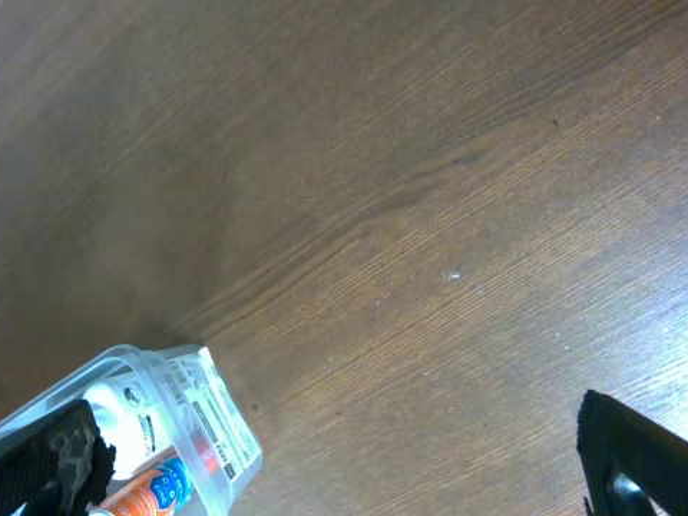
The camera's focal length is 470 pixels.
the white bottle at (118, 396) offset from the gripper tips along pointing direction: 0.154 m
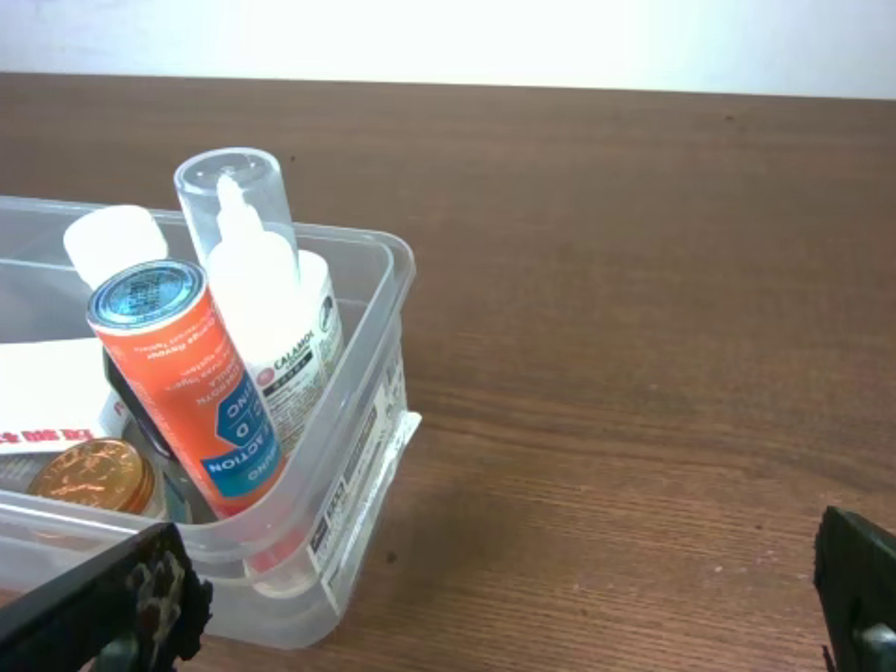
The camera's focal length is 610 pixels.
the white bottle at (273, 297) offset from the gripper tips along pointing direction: 0.112 m
